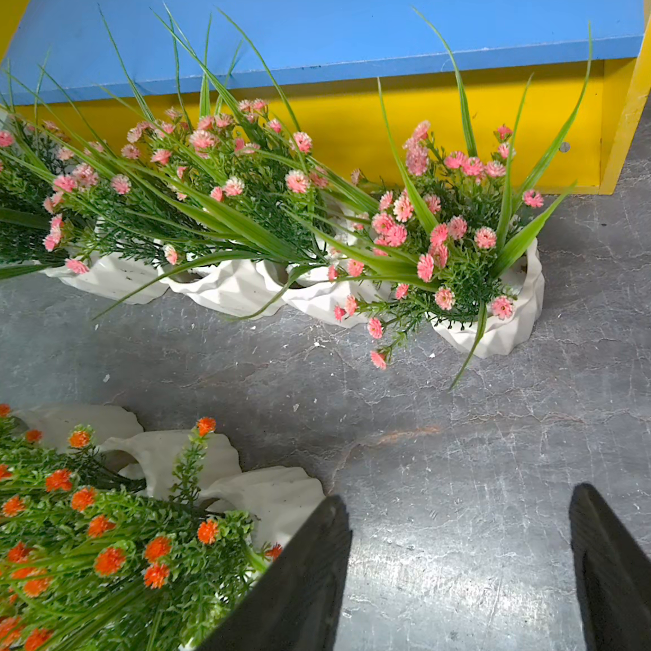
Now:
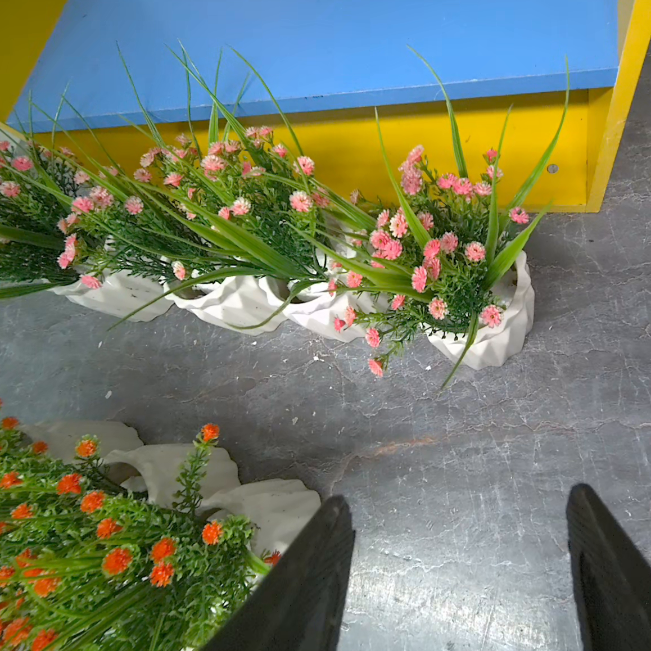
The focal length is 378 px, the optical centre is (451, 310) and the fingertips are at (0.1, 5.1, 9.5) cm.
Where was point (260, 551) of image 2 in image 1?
[261, 544]
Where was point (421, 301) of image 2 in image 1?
[426, 290]
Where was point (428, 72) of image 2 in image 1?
[436, 40]
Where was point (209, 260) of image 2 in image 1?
[203, 242]
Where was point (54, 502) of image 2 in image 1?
[46, 495]
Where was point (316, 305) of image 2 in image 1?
[316, 291]
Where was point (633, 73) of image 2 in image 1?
out of view
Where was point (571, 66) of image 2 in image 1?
[594, 33]
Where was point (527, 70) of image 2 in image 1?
[545, 37]
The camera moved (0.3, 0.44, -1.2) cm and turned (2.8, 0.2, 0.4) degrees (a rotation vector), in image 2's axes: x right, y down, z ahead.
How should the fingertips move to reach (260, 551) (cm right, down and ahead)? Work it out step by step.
Same point in image 1: (261, 544)
Lens distortion: small
With the camera's turn undone = (261, 544) rotated by (-2.8, -0.2, -0.4) degrees = (255, 572)
Disparity in y = 572 - 551 = 21 px
Pixels from centre = 572 - 310 = 262 px
Depth = (focal length × move down - pixels from centre × move ahead) / disparity = (378 × 0.44 - 262 × (-1.2)) / 21 = (166.32 - (-314.4)) / 21 = 480.72 / 21 = 22.9 cm
Right of the camera ≈ -11.5 cm
Down from the camera ≈ 13.6 cm
Offset = (right, down, depth) - fingertips = (-11.5, 13.6, 22.9) - (0.1, 5.1, 9.5) = (-11.6, 8.5, 13.4) cm
Between the fingers? no
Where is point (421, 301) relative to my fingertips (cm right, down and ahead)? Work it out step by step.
Same point in image 1: (426, 290)
Lens distortion: small
With the camera's turn undone = (426, 290) rotated by (-2.8, -0.2, -0.4) degrees = (425, 309)
Disparity in y = 309 - 301 = 8 px, too small to triangulate
Depth by eye ≈ 19.5 cm
Right of the camera = (x - centre x) × depth / focal length = (421 - 451) × 19.5 / 378 = -1.5 cm
Down from the camera = (y - centre y) × depth / focal length = (301 - 310) × 19.5 / 378 = -0.5 cm
Offset = (right, down, depth) - fingertips = (-1.5, -0.5, 19.5) - (0.1, 5.1, 9.5) = (-1.6, -5.6, 10.0) cm
Between the fingers? no
